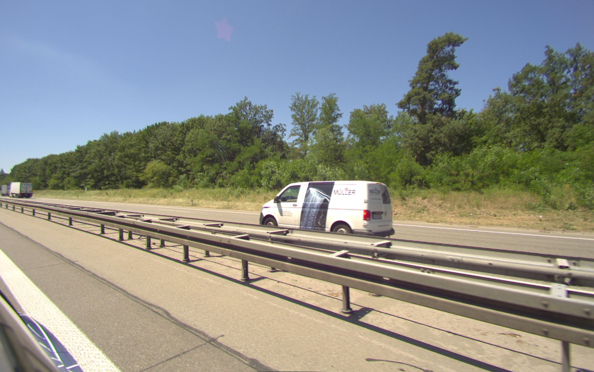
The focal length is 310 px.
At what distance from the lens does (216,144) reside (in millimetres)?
68290

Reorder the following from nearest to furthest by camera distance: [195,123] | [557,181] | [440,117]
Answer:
[557,181], [440,117], [195,123]

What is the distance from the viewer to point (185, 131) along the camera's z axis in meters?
74.5

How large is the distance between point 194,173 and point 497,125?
2217 inches

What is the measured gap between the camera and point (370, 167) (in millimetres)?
35641

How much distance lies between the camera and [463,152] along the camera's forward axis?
29520mm

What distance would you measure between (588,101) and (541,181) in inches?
718

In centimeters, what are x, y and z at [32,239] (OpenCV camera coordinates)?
(-776, 158, 922)

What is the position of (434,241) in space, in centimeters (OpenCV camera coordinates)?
(341, 131, 743)

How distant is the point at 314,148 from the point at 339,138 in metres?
6.52

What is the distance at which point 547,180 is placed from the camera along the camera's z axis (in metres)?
19.8

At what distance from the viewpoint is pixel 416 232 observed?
25.0 feet

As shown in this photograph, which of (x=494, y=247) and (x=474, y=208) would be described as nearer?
(x=494, y=247)

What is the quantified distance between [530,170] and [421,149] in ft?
35.7

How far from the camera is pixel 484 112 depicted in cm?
4166

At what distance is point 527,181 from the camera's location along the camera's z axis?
2141 cm

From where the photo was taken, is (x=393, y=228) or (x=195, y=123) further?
(x=195, y=123)

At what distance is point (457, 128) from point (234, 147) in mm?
40916

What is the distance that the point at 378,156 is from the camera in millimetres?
34029

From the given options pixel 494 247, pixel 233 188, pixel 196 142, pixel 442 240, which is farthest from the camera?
pixel 196 142

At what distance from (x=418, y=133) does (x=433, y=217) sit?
25.7 m

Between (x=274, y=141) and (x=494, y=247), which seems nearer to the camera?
(x=494, y=247)

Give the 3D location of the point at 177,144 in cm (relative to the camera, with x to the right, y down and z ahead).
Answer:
(-2771, -934, 7444)
